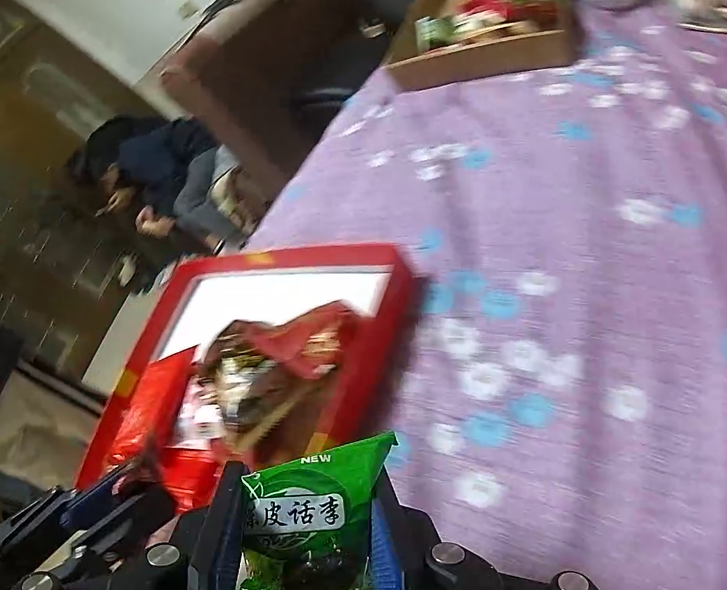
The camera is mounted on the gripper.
Input: depth from camera for the spot at 300,291
(Unit: centimetres) Answer in a sentence.
Output: The spot at 300,291 sits 32.2 centimetres from the camera.
Input: What's the depth of the spot at 421,156 in this frame, in centimetres? Answer in a sentence.
Output: The distance from the camera to the spot at 421,156 is 35.1 centimetres.
Input: Is the spot at 82,162 further away from the camera than the spot at 613,453? Answer yes or no.
Output: Yes
